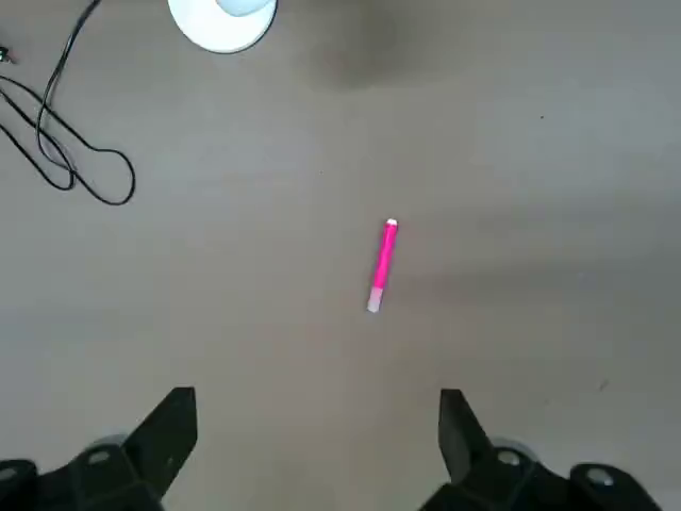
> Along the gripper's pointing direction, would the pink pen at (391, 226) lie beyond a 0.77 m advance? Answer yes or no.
No
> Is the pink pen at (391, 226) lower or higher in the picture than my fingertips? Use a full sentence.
In the picture, the pink pen at (391, 226) appears higher than the fingertips.
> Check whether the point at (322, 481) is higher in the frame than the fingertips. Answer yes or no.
No.
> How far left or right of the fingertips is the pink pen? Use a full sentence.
The lateral move that lines the hand up with the pink pen is 0.067 m right.
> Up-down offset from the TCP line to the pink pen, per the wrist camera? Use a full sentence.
On the wrist cam picture, the pink pen is away from where the fingers aim, vertically, by 0.046 m up.
